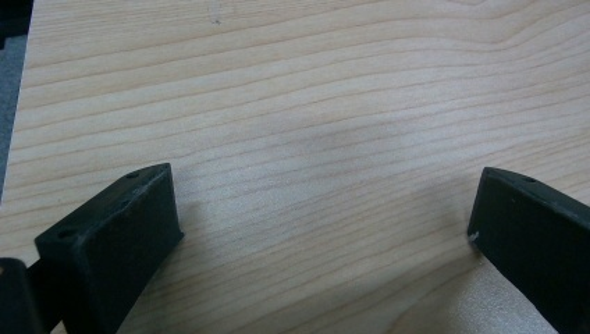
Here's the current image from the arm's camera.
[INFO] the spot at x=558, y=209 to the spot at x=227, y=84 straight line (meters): 0.134
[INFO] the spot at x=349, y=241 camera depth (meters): 0.123
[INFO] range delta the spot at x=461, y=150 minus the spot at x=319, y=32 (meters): -0.024
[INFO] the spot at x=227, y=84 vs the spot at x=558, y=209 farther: spot at x=227, y=84
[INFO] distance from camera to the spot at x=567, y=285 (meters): 0.070
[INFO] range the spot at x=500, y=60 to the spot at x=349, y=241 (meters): 0.130
